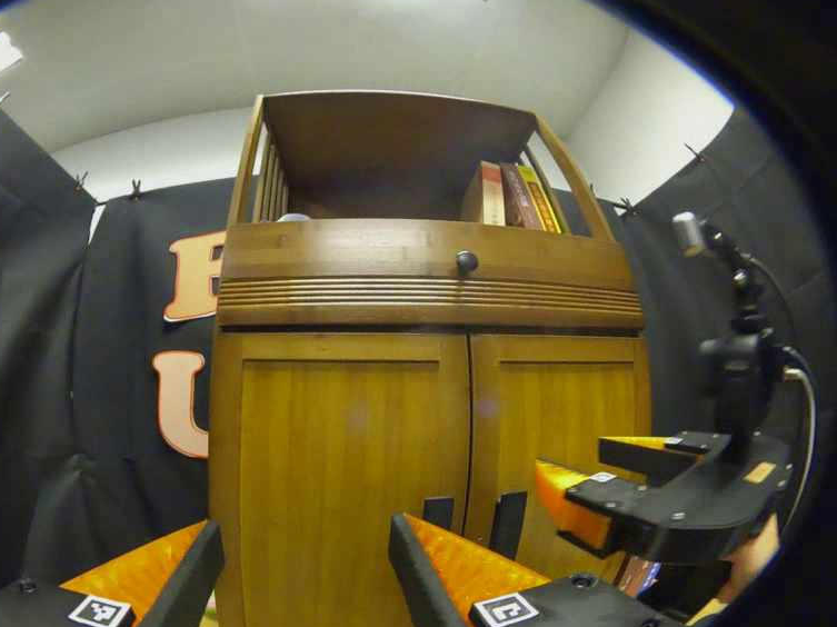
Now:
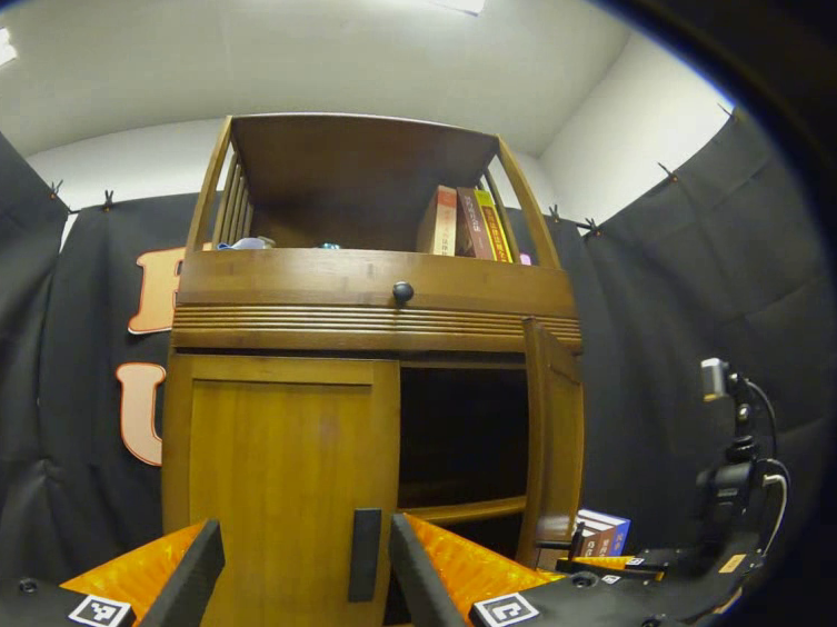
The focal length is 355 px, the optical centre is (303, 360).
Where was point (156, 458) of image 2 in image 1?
[197, 449]
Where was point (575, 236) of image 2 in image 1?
[613, 215]
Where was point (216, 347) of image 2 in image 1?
[267, 324]
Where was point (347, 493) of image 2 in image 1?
[414, 480]
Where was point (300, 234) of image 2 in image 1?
[341, 213]
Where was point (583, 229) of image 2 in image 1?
[619, 209]
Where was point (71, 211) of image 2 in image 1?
[98, 203]
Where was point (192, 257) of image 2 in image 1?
[237, 230]
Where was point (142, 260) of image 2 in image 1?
[176, 247]
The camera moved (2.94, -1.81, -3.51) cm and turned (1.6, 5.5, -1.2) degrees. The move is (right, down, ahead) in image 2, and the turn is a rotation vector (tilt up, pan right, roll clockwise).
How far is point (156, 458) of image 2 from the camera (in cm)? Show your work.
Match in image 1: (197, 449)
Lens distortion: too large to triangulate
Depth ≈ 87.2 cm
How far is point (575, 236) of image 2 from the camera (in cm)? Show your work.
Match in image 1: (613, 215)
Lens distortion: too large to triangulate
Depth ≈ 102.8 cm
